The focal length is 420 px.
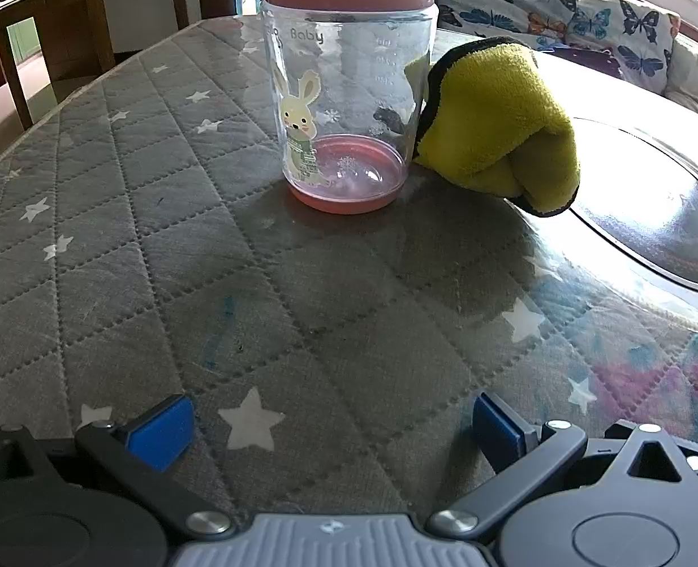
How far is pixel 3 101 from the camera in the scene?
2.23 m

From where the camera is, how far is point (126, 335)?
0.539 ft

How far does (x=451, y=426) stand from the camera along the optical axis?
0.14 meters

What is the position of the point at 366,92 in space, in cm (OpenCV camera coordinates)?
(0.8, -8.1, 16.7)

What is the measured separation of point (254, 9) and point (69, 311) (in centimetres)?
345.0

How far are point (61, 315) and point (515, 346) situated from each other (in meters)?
0.21

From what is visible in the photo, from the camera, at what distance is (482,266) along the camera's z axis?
199mm

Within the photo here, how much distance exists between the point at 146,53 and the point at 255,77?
228mm

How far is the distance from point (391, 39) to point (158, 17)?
259.1cm

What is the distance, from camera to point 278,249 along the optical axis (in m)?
0.20

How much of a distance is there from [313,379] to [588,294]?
5.64 inches

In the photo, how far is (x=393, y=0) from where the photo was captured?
13.6 cm

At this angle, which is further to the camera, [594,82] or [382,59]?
[594,82]

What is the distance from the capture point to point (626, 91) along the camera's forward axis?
46.0 cm

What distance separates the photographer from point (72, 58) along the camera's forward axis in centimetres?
216.3

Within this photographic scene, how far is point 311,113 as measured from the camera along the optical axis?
0.569 ft

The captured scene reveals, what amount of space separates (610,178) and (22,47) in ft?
14.66

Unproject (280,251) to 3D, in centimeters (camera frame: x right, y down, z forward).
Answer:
(-3.3, -1.6, 20.1)

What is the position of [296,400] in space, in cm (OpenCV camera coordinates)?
(-1.9, 4.3, 14.9)

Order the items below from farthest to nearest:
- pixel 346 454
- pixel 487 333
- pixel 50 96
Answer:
pixel 50 96
pixel 487 333
pixel 346 454

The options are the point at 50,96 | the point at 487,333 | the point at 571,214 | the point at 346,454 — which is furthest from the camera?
the point at 50,96

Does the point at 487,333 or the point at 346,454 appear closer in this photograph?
the point at 346,454

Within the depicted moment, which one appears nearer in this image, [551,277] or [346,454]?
[346,454]
